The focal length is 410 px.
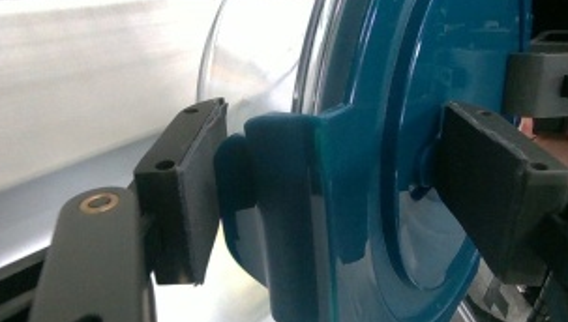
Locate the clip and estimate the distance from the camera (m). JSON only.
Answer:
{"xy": [295, 225], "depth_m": 0.087}

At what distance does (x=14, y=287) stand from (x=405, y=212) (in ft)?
0.280

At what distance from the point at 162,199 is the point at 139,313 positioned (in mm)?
28

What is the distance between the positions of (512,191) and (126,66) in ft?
1.132

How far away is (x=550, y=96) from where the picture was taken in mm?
141

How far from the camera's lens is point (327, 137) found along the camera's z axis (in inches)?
3.08

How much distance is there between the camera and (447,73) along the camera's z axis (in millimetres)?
114

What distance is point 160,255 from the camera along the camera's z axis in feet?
0.264

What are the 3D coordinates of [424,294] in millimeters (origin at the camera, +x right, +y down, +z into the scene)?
(48, 45, 137)

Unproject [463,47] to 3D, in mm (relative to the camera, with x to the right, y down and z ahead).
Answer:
(56, -35, 122)

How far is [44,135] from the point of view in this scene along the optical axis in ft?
0.982

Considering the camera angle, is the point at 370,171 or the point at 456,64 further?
the point at 456,64

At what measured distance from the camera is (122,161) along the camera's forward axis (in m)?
0.338

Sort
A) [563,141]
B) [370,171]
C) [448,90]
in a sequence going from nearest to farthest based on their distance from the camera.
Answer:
[370,171]
[448,90]
[563,141]

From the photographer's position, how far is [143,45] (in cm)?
37.4

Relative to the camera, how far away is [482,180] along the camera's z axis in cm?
8.7

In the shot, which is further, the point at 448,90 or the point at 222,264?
the point at 222,264

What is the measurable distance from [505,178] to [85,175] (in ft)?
1.011
